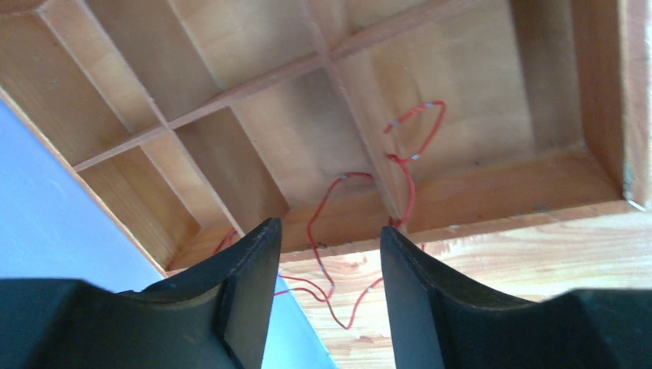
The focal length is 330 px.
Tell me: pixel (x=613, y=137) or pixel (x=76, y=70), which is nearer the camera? pixel (x=613, y=137)
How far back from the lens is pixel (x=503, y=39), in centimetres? 13.8 centimeters
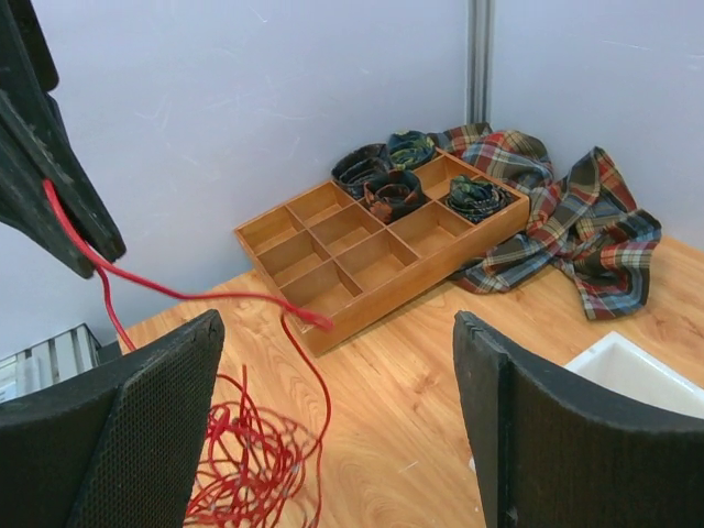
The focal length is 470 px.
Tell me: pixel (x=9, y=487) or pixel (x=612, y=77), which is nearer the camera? pixel (x=9, y=487)
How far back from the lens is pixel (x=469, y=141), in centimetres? 78.5 centimeters
